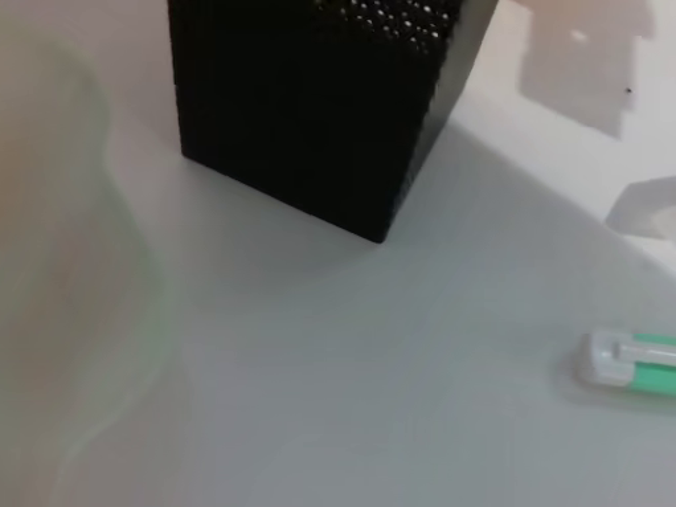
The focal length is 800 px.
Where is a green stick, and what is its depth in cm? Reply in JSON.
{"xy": [668, 369], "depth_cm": 22.9}
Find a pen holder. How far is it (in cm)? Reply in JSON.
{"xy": [311, 107], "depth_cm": 21.0}
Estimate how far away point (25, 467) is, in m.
0.214
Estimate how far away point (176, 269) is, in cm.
24.2
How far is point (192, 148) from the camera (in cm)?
25.0
